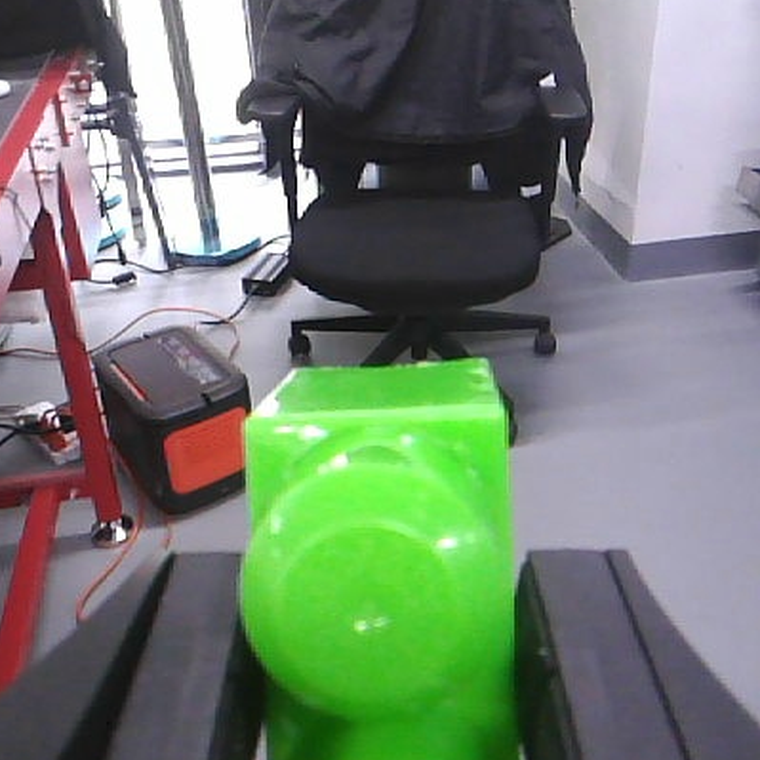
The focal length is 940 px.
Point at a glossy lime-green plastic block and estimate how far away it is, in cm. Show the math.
Location: (378, 585)
Edges: (242, 606), (513, 600)
Size in pixels = √((513 - 242)² + (606 - 600)²) = 271 px
Real size ≈ 2.8 cm
Depth = focal length × real size / size in pixels = 940 × 2.8 / 271 = 9.7 cm
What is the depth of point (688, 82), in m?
2.237
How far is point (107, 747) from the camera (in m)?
0.082
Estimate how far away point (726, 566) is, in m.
1.615
